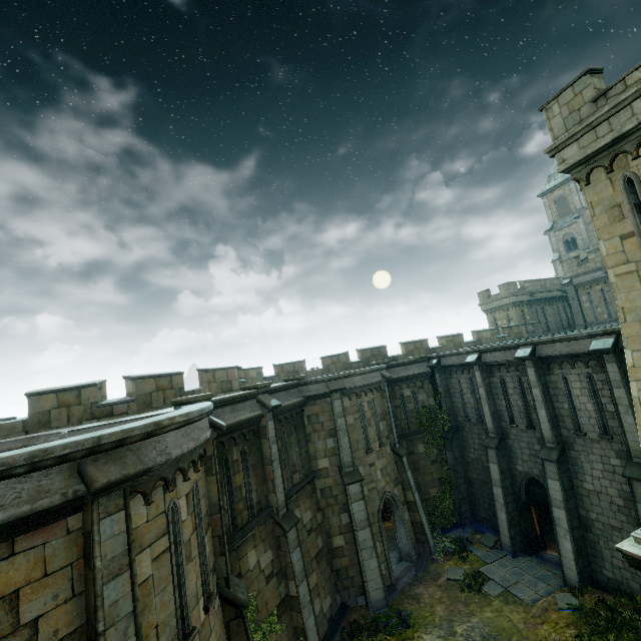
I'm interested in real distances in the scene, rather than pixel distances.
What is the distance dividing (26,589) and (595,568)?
1889cm

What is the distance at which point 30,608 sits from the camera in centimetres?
430

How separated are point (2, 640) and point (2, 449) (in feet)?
21.4

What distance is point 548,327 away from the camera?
107ft

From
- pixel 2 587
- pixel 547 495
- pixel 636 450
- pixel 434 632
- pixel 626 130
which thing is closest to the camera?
pixel 2 587

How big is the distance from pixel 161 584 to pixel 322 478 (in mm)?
10727

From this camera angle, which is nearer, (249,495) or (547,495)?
(249,495)

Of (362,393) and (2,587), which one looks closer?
(2,587)

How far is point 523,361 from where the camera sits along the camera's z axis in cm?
1505

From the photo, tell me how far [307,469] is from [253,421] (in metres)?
4.96

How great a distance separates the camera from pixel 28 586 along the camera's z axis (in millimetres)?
4336

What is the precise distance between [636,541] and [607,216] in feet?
26.6

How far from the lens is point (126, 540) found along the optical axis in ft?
16.8

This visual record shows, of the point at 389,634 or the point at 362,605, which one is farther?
the point at 362,605

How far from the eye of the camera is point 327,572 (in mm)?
14359

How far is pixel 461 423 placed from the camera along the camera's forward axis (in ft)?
65.8

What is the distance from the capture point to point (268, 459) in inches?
499

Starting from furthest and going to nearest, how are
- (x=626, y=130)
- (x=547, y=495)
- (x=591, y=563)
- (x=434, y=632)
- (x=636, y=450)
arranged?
(x=547, y=495) → (x=591, y=563) → (x=434, y=632) → (x=636, y=450) → (x=626, y=130)

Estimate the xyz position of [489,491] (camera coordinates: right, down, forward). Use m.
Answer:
(9.58, 9.69, 18.19)

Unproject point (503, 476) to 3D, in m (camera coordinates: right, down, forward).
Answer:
(9.50, 8.09, 16.66)

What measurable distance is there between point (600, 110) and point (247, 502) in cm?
1549

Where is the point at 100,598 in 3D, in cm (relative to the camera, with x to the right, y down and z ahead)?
(-318, 402, 464)

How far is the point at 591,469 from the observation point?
13.2 metres
